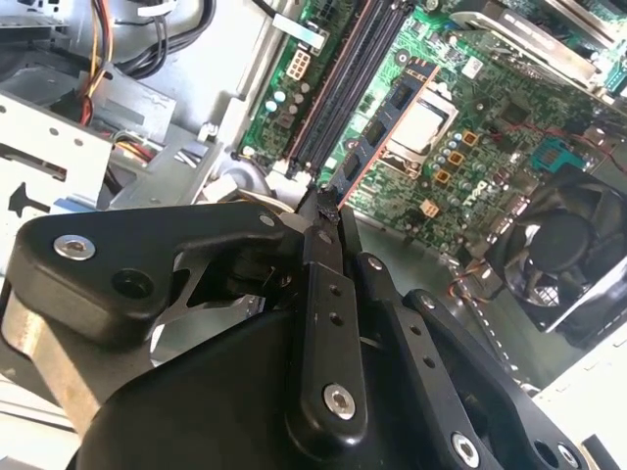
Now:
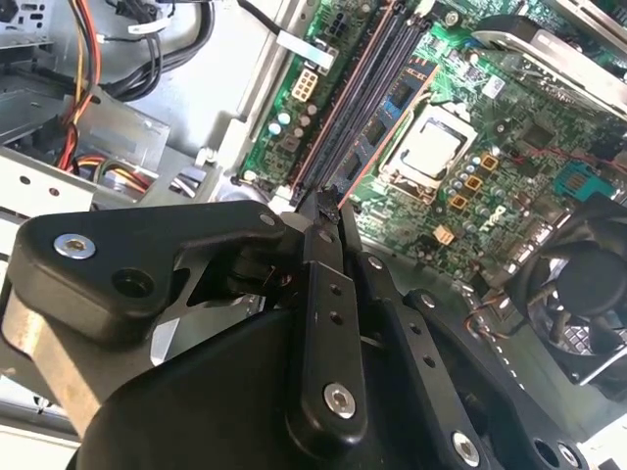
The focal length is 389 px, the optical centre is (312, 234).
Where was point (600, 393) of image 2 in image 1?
[565, 341]
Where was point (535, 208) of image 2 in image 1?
[514, 183]
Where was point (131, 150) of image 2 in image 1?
[140, 122]
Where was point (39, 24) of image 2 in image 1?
[56, 9]
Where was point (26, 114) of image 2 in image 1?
[46, 88]
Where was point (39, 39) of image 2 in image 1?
[56, 22]
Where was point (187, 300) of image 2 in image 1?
on the gripper
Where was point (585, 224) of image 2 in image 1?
[556, 192]
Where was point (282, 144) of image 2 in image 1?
[278, 121]
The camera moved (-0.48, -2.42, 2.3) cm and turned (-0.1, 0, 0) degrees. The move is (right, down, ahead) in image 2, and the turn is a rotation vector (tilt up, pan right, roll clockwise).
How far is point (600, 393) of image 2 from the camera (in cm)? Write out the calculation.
Same point in image 1: (565, 341)
Lens distortion: small
With the camera's turn undone = (565, 341) rotated by (0.1, 0, 0) degrees = (565, 340)
Parallax in y = 340 - 393 = -53 px
Pixels from centre = 340 - 234 = 106 px
Depth = (focal length × move down - pixels from centre × move ahead) / parallax = (389 × (-2.42) - 106 × 2.3) / (-53) = (-941.38 - 243.8) / (-53) = -1185.18 / (-53) = 22.4 cm
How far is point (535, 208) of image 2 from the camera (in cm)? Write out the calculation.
Same point in image 1: (514, 183)
Lens distortion: small
With the camera's turn undone = (514, 183) rotated by (0.1, 0, 0) degrees = (514, 182)
Parallax in y = 182 - 208 = -26 px
Pixels from centre = 182 - 234 = -52 px
Depth = (focal length × move down - pixels from centre × move ahead) / parallax = (389 × (-2.42) - (-52) × 2.3) / (-26) = (-941.38 - (-119.6)) / (-26) = -821.78 / (-26) = 31.6 cm
